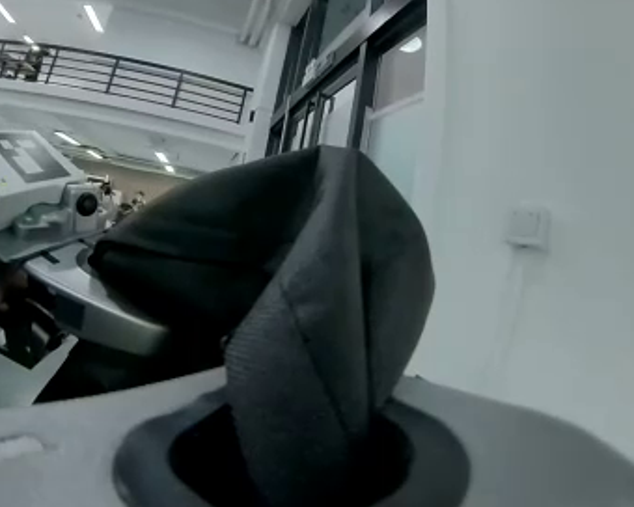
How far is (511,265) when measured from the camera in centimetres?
60.3

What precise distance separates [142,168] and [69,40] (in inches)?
132.60

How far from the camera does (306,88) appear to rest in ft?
8.93

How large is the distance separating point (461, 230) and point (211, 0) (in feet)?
20.15

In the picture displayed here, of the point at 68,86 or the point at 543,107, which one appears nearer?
the point at 543,107

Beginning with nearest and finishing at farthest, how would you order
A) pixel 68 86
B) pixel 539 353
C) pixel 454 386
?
1. pixel 539 353
2. pixel 454 386
3. pixel 68 86

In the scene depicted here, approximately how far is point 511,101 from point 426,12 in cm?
130.3

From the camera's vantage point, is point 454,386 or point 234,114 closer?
point 454,386

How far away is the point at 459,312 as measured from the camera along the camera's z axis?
0.71 meters

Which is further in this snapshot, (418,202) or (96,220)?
(418,202)

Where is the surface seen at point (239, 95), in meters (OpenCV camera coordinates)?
(-1.471, -3.041, 4.803)

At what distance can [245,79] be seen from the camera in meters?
4.84

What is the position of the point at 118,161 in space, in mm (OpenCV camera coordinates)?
(-4853, -2185, 5688)

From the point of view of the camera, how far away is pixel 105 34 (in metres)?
3.67

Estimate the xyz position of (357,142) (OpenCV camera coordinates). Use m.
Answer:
(0.292, -0.775, 1.886)

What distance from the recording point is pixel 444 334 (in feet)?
2.44

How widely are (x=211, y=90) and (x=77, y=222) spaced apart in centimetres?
570.4

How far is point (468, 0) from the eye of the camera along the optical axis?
693 mm

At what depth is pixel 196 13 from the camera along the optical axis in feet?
13.53

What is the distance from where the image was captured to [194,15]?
4149mm

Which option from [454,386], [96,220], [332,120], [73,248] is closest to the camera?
[73,248]

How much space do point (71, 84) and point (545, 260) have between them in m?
6.77

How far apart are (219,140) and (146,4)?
3356 millimetres
